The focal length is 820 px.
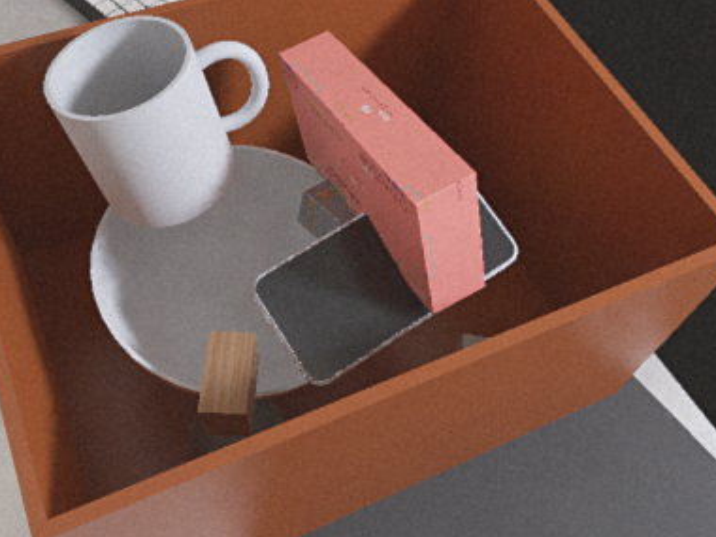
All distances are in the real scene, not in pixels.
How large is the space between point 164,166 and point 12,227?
232mm

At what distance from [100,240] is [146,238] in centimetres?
5.7

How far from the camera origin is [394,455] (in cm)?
50.5

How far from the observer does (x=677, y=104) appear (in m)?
0.953

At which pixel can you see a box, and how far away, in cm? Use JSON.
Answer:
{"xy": [389, 170], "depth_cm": 43.8}

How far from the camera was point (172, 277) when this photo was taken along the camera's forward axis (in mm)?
614

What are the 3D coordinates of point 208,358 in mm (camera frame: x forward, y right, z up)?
(483, -88, -53)

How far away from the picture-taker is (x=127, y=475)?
58.5 cm

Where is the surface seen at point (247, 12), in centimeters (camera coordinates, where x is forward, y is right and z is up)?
(55.2, -7.6, 17.6)

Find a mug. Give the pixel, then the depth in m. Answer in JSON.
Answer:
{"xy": [159, 138], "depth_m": 0.446}

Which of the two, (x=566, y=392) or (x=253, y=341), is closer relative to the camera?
(x=253, y=341)

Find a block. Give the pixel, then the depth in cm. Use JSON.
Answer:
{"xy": [228, 383], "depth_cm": 47.5}

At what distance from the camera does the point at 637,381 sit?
66.5cm

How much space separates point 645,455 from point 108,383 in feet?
1.330

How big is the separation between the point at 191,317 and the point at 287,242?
0.094 meters

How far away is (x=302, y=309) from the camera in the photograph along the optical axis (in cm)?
49.4

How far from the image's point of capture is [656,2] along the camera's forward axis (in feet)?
3.005

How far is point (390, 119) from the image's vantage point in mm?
464
